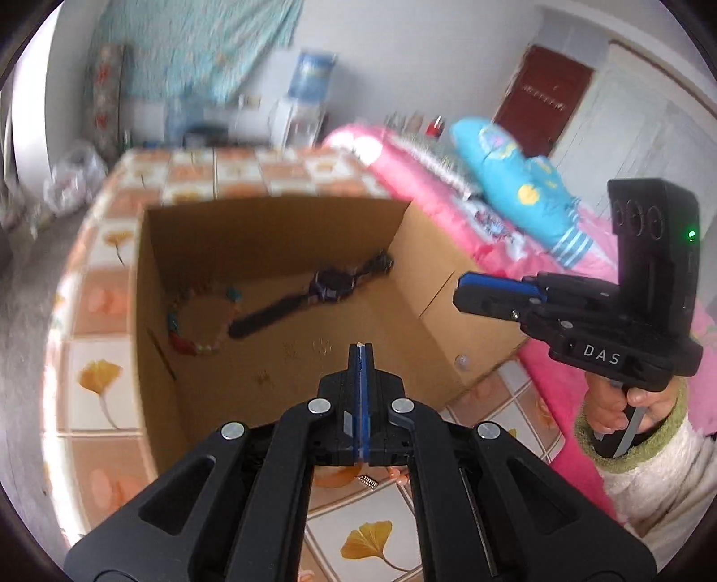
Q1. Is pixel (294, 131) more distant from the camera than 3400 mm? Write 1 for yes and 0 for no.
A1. 0

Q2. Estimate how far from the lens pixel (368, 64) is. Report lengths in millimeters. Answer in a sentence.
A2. Pixel (368, 64) sits about 1578 mm away.

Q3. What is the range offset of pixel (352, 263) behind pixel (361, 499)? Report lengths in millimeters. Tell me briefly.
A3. About 187 mm further away.

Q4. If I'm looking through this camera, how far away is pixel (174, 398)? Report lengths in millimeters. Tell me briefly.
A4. 173 mm.

